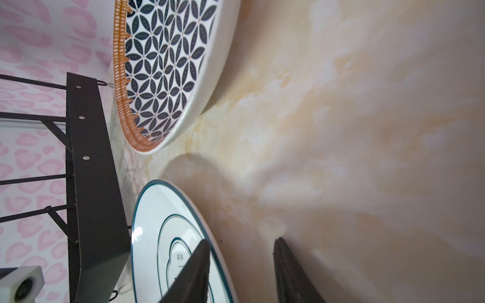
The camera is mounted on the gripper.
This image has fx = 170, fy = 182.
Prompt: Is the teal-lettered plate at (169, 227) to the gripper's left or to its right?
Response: left

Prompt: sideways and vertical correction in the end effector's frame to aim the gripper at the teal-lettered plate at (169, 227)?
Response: left by 8 cm, down by 6 cm

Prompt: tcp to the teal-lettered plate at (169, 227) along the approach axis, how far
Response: 7 cm

